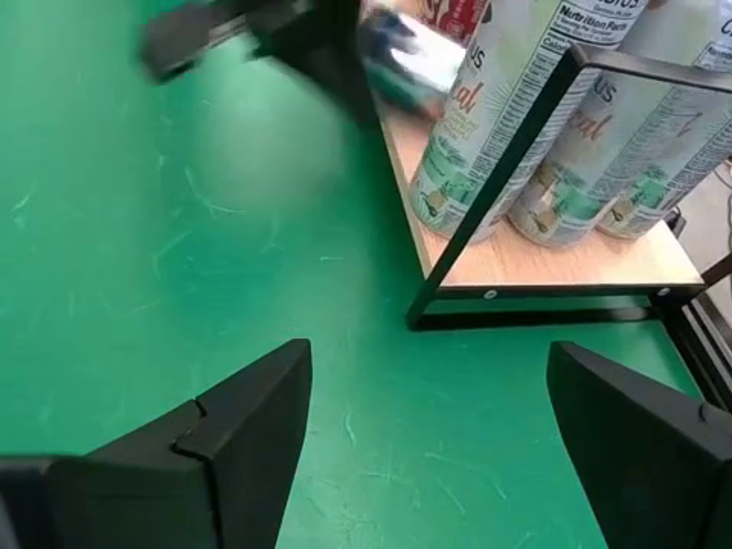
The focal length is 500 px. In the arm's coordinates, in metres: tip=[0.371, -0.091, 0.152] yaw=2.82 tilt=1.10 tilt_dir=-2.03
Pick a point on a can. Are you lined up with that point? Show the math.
Can: pixel (700, 32)
Where the gripper would land, going straight down: (319, 536)
Gap right in the image ≈ 0.105 m
Gap up in the image ≈ 0.141 m
Image right, in the arm's axes = (cos(yaw), sin(yaw)) = (cos(2.82), sin(2.82)) = (-0.949, 0.316)
Image up, in the arm's axes = (-sin(yaw), cos(yaw)) = (-0.316, -0.949)
Move = gap right · image right + gap up · image up = 0.105 · (-0.949, 0.316) + 0.141 · (-0.316, -0.949) = (-0.144, -0.101) m
Target = tip + move = (0.371, -0.091) + (-0.144, -0.101) = (0.227, -0.192) m
Distance to move = √((-0.144)² + (-0.101)²) = 0.176 m
Lined up (within 0.02 m)? 0.176 ≥ 0.02, so no
